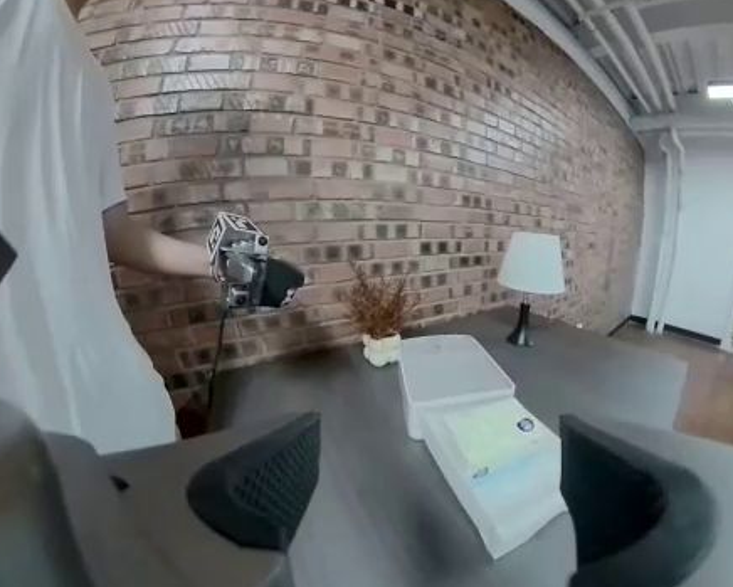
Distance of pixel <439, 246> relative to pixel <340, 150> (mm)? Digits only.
468
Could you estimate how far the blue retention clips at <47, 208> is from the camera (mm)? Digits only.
No blue retention clips visible
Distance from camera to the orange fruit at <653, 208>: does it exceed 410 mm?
Not found
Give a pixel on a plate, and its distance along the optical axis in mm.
Not in the image
